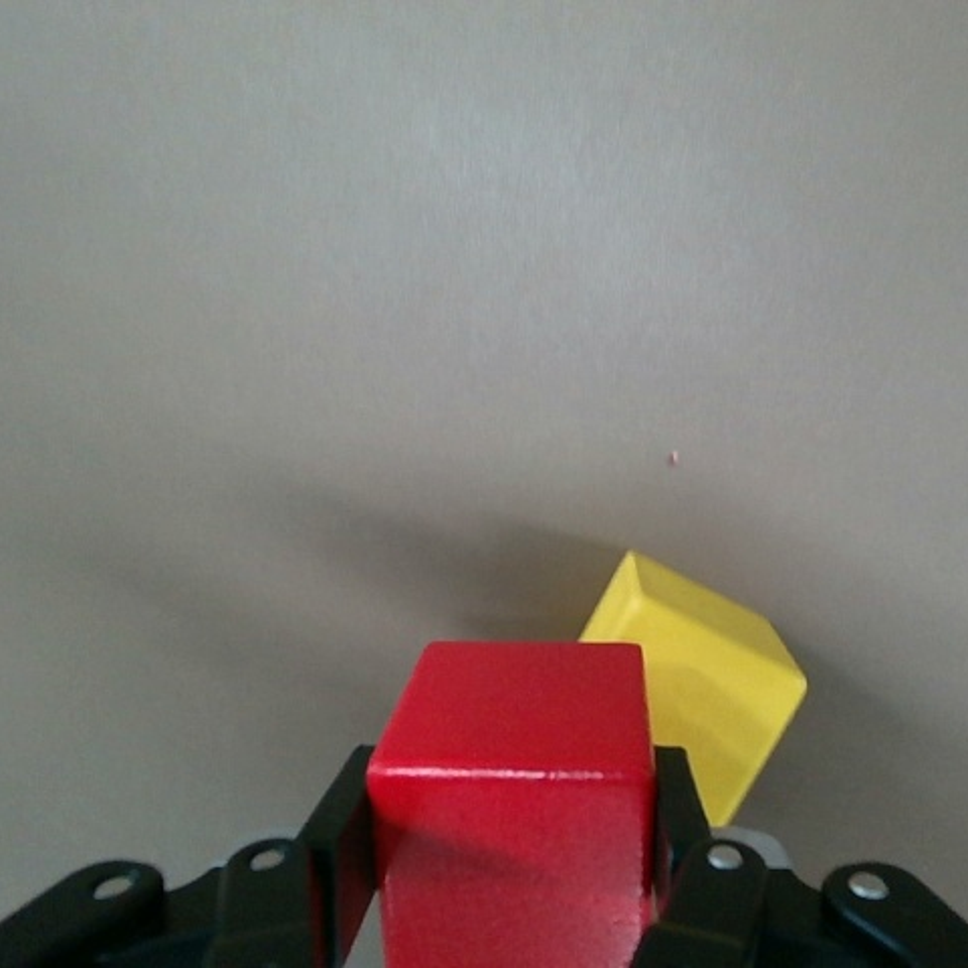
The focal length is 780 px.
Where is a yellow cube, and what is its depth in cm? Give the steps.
Position in the image: (724, 680)
Endpoints: (624, 557), (766, 759)
Span in pixels = sqrt((766 - 624)**2 + (759 - 557)**2) = 247 px
Real span ~ 6.6 cm
Distance = focal length * real span / span in pixels = 780 * 6.6 / 247 = 20.8 cm
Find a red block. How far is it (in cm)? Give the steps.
Position in the image: (513, 765)
Endpoints: (374, 805), (652, 805)
Span in pixels = 652 - 374 = 278 px
Real span ~ 4.9 cm
Distance = focal length * real span / span in pixels = 780 * 4.9 / 278 = 13.7 cm
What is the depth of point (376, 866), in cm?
14.1
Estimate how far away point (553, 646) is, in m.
0.17
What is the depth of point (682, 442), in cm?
23.1
